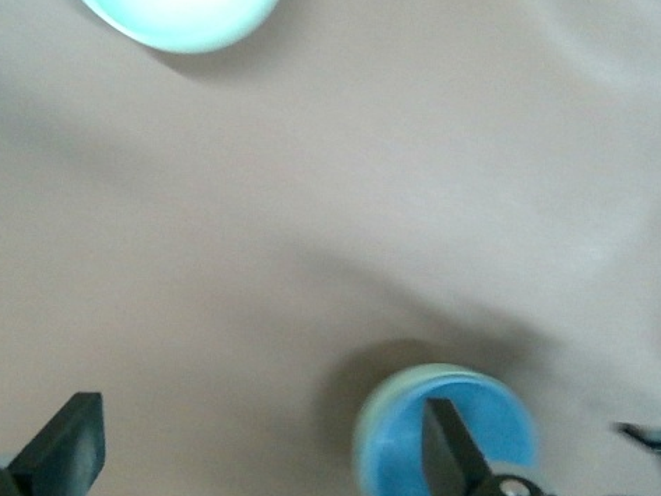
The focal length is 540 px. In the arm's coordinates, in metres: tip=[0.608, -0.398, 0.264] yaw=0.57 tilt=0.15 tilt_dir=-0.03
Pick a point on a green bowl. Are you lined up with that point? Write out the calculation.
Green bowl: at (398, 387)
Where the gripper would land: (243, 245)
Error right in the image ~ 0.116 m
Error up in the image ~ -0.115 m
Image right, in the arm's axes = (cos(yaw), sin(yaw)) = (cos(0.57), sin(0.57)) = (0.842, 0.540)
Image up, in the arm's axes = (-sin(yaw), cos(yaw)) = (-0.540, 0.842)
Move = error right * image right + error up * image up = 0.116 * (0.842, 0.540) + (-0.115) * (-0.540, 0.842) = (0.160, -0.034) m
Target = tip + move = (0.608, -0.398) + (0.160, -0.034) = (0.768, -0.432) m
Length of the move = sqrt(0.160**2 + (-0.034)**2) = 0.164 m
Lined up (within 0.02 m)? 0.164 >= 0.02, so no
